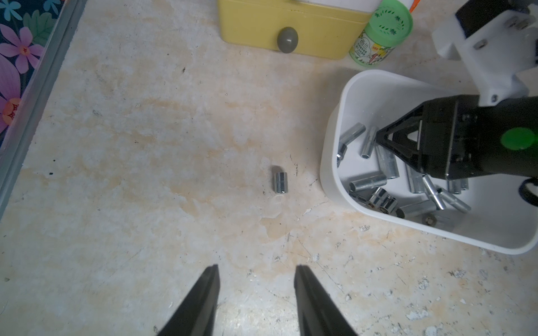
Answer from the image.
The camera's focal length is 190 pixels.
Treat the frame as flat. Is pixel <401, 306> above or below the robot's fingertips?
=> Pixel <401, 306> appears below the robot's fingertips in the frame.
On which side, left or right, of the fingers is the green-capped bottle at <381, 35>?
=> I'd say right.
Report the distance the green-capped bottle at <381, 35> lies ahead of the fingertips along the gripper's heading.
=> Something like 0.242 meters.
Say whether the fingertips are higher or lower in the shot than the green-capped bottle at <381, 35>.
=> In the shot, the fingertips appear lower than the green-capped bottle at <381, 35>.
